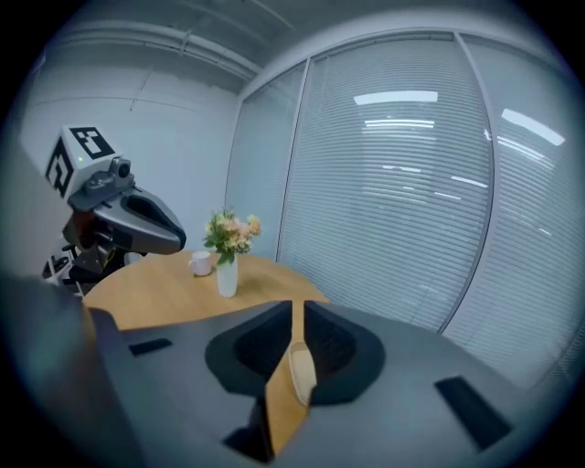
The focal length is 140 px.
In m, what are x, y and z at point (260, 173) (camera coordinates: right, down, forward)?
(-0.272, -0.482, 1.073)

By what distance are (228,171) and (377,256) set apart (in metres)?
1.76

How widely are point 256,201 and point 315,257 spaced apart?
2.255ft

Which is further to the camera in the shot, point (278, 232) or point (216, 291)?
point (278, 232)

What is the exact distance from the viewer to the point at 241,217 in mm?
1311

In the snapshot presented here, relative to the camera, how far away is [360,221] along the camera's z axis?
2.016 ft

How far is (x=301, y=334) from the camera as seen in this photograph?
36.0cm

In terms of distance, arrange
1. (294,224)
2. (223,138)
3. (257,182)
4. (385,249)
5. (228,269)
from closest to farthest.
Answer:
(228,269)
(385,249)
(294,224)
(257,182)
(223,138)

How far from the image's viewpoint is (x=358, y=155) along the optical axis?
59.2 centimetres

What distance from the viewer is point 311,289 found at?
626mm

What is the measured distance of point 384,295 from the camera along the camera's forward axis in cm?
53.9

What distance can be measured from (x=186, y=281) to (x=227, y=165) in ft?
4.97

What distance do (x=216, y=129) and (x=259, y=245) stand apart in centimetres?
154.6

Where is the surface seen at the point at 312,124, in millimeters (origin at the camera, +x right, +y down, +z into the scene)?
(115, -675, 742)

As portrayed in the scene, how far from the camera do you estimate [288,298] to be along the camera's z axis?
529 mm

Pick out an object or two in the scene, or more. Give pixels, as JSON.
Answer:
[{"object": "container", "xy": [301, 371]}]

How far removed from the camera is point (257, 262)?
80.4 centimetres

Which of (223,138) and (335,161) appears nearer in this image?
(335,161)
